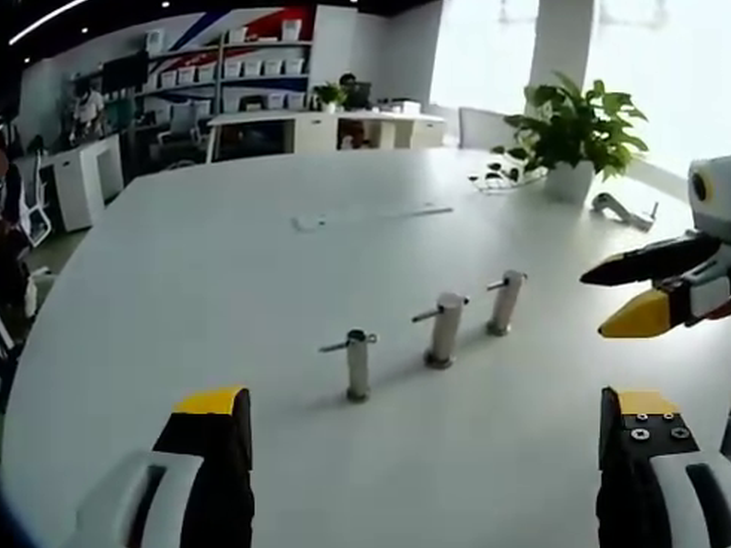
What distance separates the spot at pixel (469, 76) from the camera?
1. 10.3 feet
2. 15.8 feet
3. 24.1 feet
1.
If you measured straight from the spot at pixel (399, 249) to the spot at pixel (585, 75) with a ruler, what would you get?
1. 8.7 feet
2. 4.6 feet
1.
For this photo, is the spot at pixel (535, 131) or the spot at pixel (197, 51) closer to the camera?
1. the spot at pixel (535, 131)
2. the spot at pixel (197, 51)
1.
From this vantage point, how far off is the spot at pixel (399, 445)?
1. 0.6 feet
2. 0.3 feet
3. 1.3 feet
1.
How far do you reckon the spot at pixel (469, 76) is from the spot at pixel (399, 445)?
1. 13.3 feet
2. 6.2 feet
1.
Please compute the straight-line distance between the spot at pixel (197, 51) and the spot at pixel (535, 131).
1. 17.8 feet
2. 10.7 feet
1.
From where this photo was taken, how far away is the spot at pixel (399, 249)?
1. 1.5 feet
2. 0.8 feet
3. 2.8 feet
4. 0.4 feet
1.
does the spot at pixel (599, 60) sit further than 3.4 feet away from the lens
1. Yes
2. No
1.
